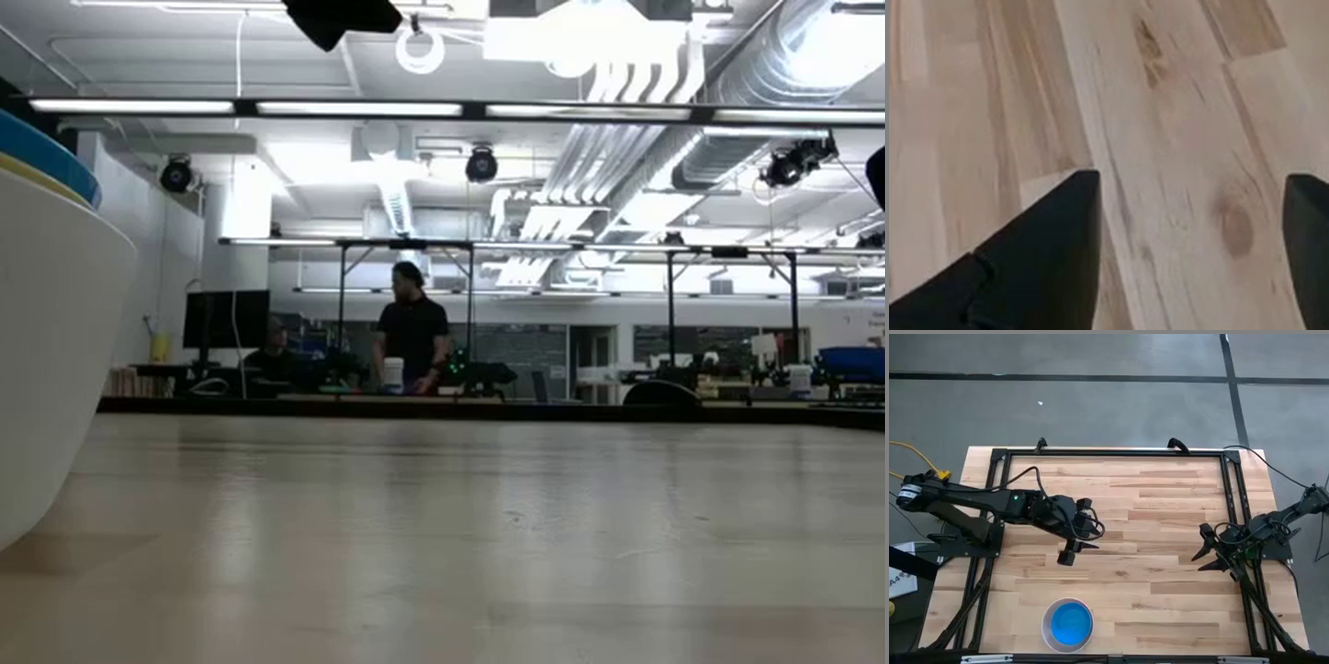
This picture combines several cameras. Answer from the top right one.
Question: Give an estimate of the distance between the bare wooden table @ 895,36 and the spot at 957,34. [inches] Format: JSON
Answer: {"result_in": 1.7}

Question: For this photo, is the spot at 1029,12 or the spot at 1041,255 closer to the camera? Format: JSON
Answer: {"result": "spot at 1041,255"}

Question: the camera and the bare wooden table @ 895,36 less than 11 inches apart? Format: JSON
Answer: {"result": false}

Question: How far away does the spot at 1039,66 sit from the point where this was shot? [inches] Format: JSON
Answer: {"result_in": 16.0}

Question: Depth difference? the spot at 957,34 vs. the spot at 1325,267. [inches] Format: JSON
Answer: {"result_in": 13.2}

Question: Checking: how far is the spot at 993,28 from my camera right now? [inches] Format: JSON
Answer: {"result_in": 16.6}

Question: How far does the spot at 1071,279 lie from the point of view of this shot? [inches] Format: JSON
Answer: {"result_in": 3.2}

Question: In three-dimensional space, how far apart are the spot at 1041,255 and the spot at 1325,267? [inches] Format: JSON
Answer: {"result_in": 1.5}

